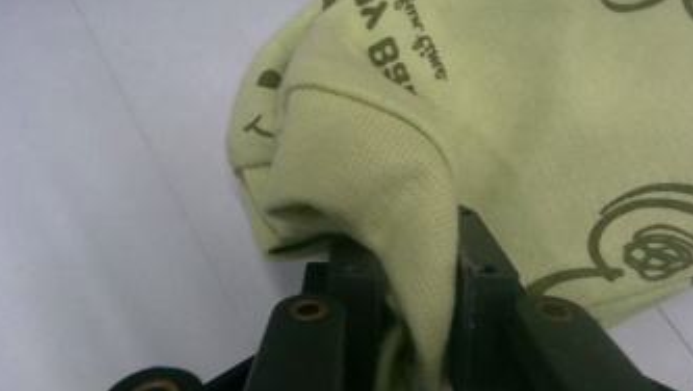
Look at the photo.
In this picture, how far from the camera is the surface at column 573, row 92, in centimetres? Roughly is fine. 8
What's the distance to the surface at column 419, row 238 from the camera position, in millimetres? 79
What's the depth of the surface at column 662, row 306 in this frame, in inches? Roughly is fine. 4
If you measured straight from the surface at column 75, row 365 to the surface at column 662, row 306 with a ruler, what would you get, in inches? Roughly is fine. 6
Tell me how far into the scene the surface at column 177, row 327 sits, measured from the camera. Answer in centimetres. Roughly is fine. 12
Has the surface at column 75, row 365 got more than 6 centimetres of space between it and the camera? Yes.
